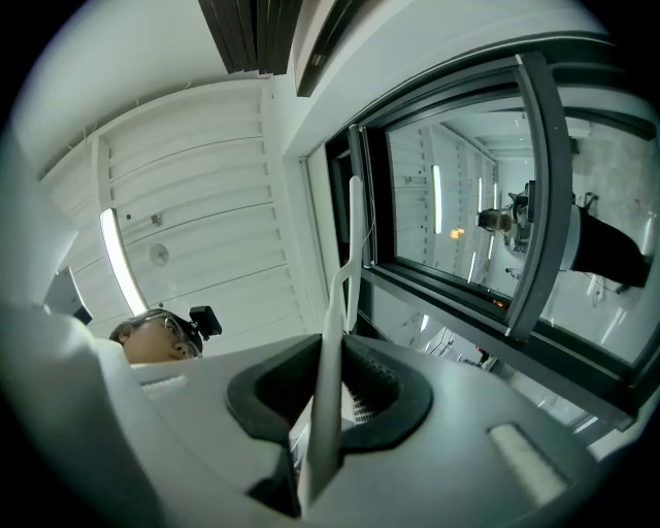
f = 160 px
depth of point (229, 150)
120.1 cm
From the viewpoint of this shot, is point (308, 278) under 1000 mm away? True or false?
false
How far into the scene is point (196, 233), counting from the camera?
128.1 cm
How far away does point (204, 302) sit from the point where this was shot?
147.5 cm
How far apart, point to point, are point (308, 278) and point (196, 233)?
128.1 cm
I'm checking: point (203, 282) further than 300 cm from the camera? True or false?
false
